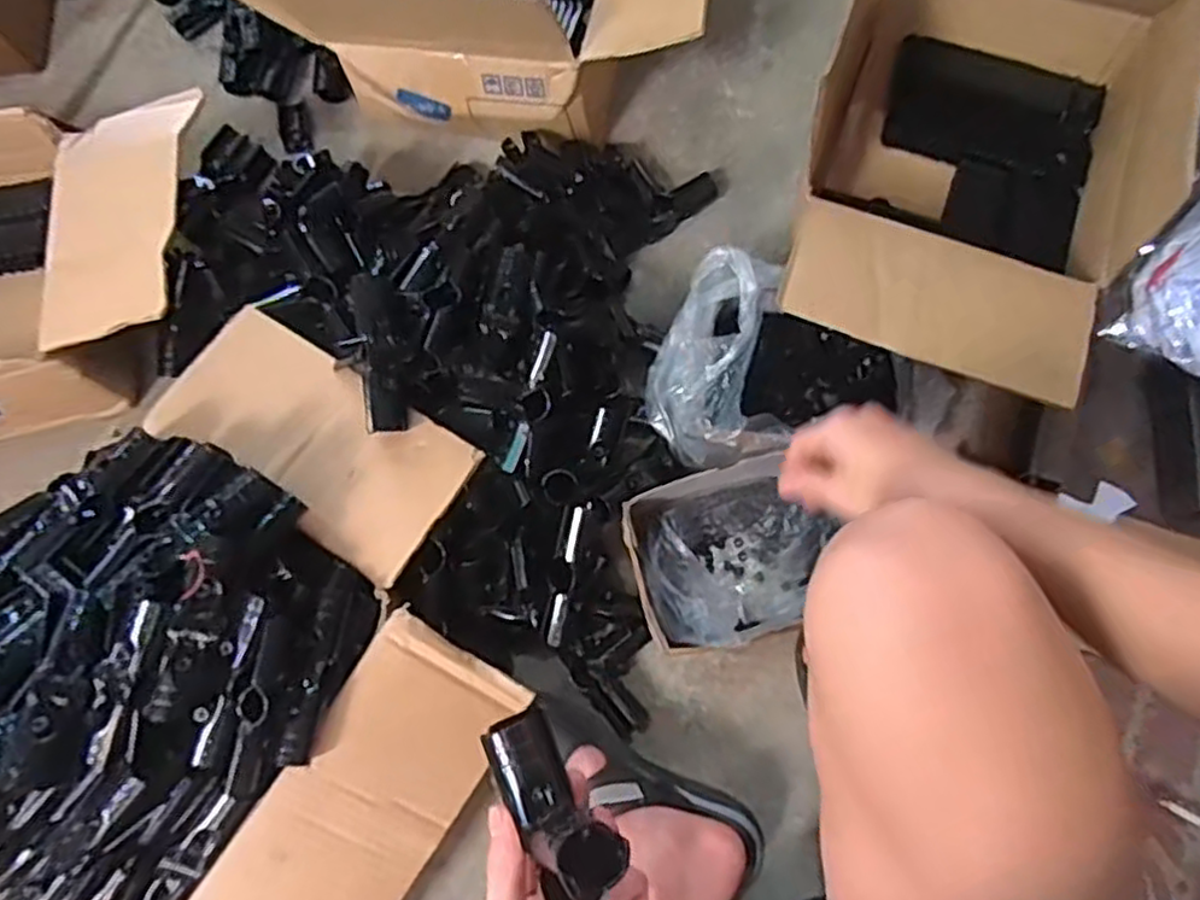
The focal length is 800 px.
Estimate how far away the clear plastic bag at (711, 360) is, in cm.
75.9
